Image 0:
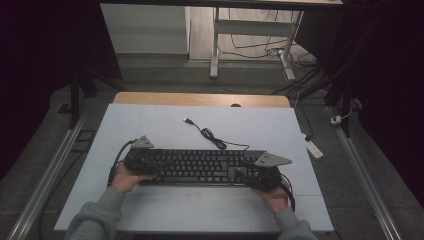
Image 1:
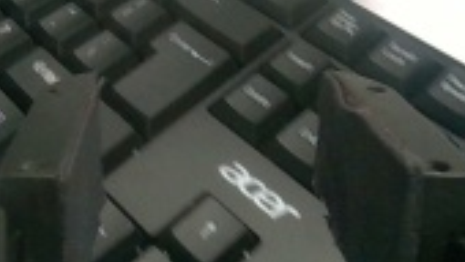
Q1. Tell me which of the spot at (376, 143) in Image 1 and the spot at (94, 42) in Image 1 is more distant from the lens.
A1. the spot at (94, 42) in Image 1

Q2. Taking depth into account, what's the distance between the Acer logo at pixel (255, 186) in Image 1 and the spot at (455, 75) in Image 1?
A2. about 7 cm

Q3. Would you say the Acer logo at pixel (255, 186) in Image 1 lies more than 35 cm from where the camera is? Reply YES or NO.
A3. NO

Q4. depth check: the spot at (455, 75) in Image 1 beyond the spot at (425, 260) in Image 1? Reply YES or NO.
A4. YES

